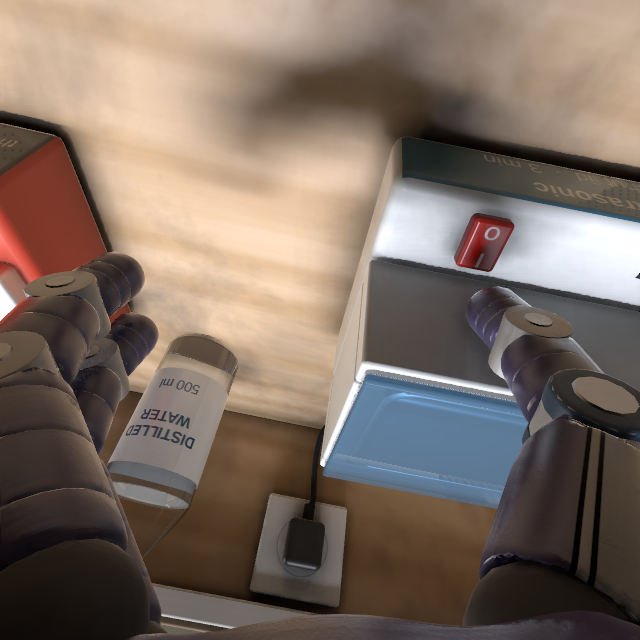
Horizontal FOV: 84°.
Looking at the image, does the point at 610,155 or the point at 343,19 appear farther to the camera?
the point at 610,155

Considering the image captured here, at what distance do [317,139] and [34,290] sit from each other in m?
0.136

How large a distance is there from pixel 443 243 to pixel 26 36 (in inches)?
8.08

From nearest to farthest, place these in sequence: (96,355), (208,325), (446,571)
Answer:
(96,355)
(208,325)
(446,571)

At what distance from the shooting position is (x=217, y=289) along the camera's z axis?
10.51 inches

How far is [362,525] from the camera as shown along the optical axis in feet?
1.235

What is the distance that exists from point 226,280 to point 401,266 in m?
0.142

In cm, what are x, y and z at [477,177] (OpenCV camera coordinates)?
(6.3, -5.7, 14.1)

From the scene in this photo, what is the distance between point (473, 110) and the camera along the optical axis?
0.506 feet

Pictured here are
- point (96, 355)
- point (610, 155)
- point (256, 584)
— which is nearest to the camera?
point (96, 355)

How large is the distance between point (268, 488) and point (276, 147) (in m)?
0.341

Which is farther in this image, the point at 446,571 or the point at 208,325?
the point at 446,571

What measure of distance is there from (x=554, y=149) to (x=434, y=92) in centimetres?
6.2

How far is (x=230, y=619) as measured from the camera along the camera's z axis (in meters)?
0.304

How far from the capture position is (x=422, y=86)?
0.493 ft

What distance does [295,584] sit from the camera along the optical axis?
329 millimetres

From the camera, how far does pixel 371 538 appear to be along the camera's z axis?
0.370 metres

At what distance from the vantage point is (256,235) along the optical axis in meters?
0.223

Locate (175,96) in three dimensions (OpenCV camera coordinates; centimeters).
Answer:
(-6.8, -10.5, 16.7)

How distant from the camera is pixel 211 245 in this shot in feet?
0.769

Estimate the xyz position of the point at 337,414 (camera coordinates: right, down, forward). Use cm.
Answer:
(0.9, 4.6, 17.3)

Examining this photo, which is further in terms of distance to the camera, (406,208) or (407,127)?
(407,127)

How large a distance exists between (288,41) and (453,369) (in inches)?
5.77
